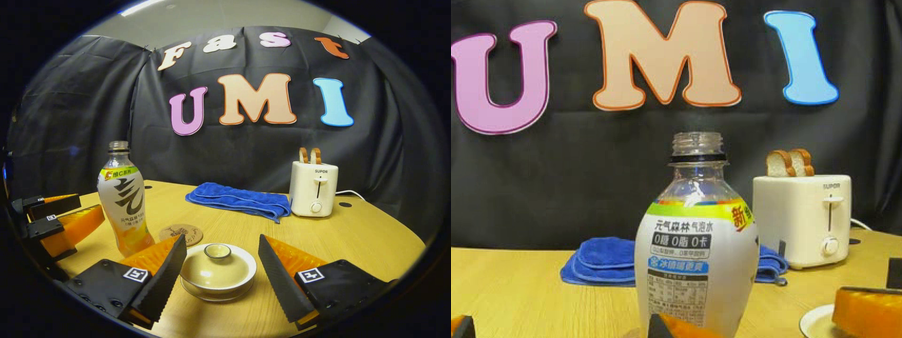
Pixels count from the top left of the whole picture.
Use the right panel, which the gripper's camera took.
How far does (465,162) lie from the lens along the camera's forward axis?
2.157 feet

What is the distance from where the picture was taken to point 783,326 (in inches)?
12.34

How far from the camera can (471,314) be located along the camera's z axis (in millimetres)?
295

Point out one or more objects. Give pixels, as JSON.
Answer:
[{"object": "water bottle", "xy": [694, 273]}, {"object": "teacup", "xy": [826, 331]}]

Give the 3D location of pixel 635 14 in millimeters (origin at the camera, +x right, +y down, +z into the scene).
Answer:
(-78, -448, 780)

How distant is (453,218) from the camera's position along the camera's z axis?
63.6cm

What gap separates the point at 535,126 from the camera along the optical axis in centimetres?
70.5

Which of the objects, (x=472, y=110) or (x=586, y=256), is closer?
(x=586, y=256)

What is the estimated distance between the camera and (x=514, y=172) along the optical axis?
2.262 feet

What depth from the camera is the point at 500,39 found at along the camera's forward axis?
696 millimetres

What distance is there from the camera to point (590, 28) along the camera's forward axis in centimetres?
75.4

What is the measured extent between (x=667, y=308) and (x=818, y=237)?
0.438m

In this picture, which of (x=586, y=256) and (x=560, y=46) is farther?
(x=560, y=46)

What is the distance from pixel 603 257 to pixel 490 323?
241mm

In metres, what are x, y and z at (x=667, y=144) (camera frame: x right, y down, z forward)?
(-0.020, -0.063, 0.784)

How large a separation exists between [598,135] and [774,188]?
1.329ft

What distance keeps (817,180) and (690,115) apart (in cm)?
38.3

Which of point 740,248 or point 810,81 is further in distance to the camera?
point 810,81
